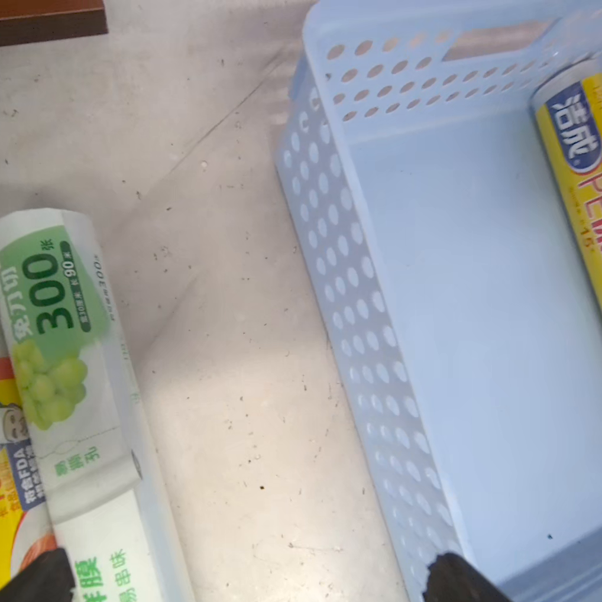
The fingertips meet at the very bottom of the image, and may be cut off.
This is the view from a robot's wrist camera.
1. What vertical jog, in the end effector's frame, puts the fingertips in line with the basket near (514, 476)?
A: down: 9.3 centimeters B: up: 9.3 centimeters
A
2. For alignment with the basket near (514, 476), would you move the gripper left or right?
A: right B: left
A
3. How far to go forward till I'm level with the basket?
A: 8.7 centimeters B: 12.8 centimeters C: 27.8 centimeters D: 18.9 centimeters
B
